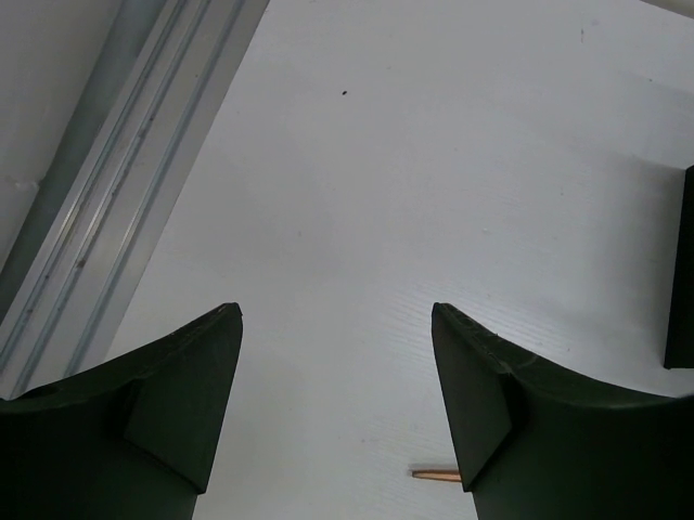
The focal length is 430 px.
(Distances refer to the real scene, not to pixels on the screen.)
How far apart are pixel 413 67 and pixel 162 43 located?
9.33 inches

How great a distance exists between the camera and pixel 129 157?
1.188 ft

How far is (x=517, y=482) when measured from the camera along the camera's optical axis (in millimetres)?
73

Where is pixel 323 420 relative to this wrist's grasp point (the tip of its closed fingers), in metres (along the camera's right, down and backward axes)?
(-0.014, 0.097, -0.161)

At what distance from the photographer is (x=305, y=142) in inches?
14.13

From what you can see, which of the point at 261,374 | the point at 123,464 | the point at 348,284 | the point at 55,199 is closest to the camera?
the point at 123,464

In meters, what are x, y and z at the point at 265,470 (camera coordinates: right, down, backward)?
(-0.060, 0.145, -0.299)

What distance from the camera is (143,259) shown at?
33.6 centimetres

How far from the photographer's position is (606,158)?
383 mm

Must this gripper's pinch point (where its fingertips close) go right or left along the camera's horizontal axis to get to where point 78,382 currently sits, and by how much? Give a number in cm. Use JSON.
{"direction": "left", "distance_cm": 4.6}

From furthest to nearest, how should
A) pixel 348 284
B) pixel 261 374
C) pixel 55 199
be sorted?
pixel 55 199 > pixel 348 284 > pixel 261 374

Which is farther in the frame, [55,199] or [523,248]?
[55,199]

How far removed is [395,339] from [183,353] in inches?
9.60

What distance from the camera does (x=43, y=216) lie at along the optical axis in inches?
15.18

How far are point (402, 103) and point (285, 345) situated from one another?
23.2 centimetres

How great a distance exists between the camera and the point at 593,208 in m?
0.370

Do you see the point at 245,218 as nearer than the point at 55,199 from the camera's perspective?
Yes

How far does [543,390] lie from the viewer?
70mm

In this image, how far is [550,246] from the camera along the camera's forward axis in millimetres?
358

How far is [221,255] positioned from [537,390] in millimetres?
294

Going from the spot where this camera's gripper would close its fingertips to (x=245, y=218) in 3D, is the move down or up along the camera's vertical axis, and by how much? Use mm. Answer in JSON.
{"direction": "up", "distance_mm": 55}

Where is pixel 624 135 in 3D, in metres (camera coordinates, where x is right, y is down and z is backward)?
(0.254, -0.121, -0.390)

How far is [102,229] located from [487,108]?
349 millimetres

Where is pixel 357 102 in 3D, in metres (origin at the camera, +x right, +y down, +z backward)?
(0.006, -0.144, -0.372)

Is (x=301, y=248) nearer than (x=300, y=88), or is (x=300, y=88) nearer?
(x=301, y=248)

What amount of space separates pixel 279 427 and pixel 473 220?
0.739 feet

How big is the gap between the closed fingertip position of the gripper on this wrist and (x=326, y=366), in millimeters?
180
